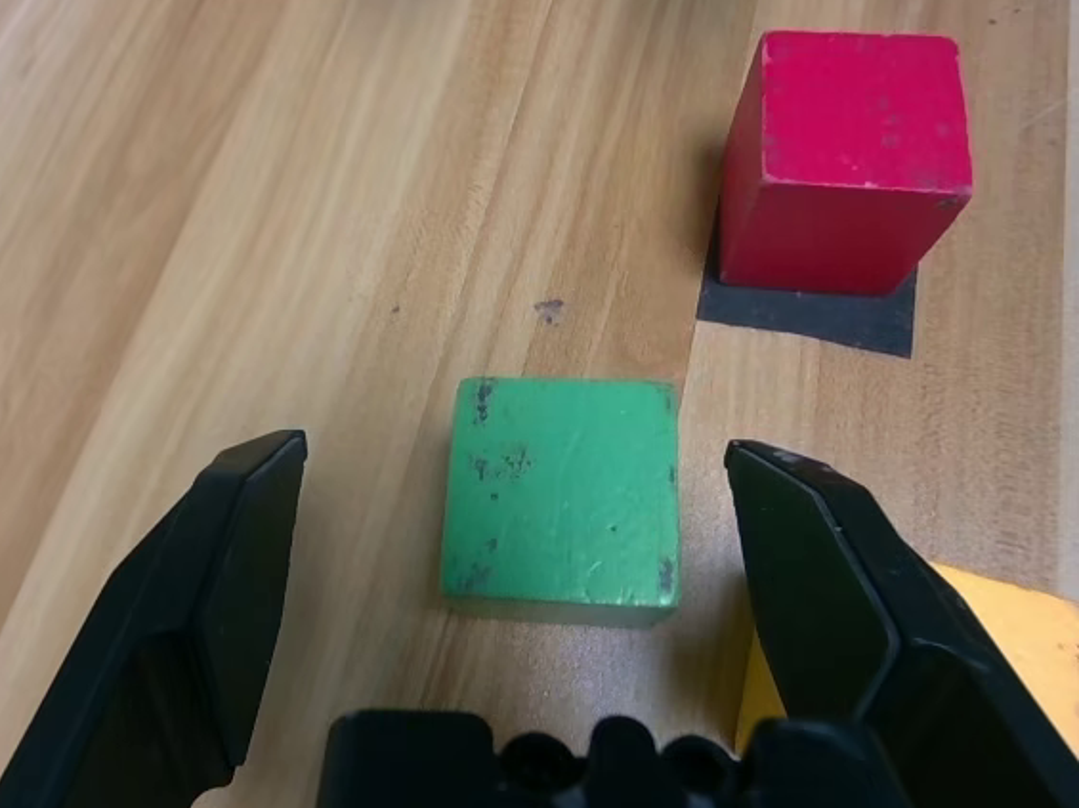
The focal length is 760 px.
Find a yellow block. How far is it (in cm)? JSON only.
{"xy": [1024, 637], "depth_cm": 11.5}
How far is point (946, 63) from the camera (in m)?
0.15
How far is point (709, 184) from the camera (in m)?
0.20
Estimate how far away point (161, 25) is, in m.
0.24
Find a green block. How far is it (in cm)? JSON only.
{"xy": [566, 491], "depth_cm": 13.0}
